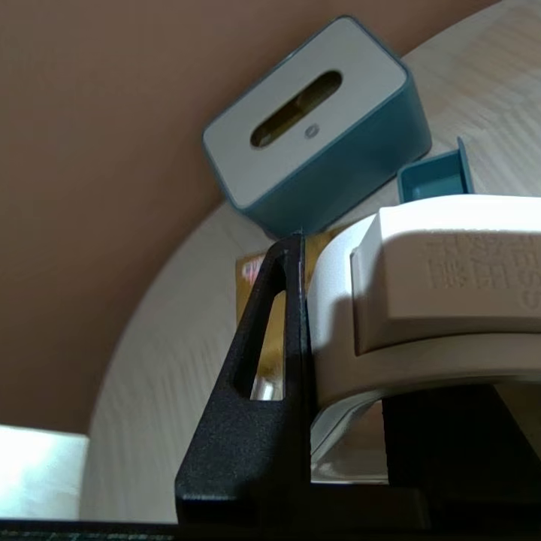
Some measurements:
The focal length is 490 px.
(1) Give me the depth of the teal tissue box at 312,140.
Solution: The camera is 14.9 inches from the teal tissue box at 312,140.
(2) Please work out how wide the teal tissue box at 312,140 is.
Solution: Something like 6.6 inches.
